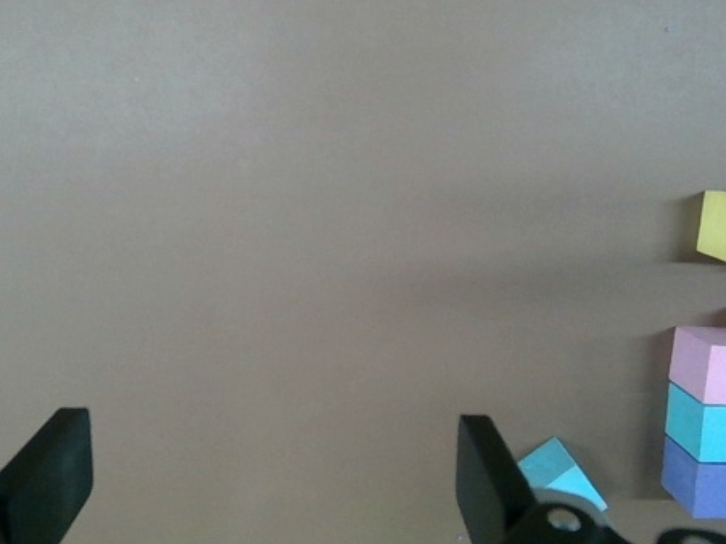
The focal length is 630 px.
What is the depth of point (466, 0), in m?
0.614
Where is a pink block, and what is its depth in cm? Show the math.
Position in the image: (718, 364)
Opposite edges: (717, 404), (724, 329)
Size in pixels = √((724 - 717)² + (404 - 329)²) = 75 px
True size ≈ 7.7 cm
Distance = focal length · true size / size in pixels = 630 · 7.7 / 75 = 64.7 cm
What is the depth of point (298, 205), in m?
0.645
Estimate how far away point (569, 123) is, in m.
0.630
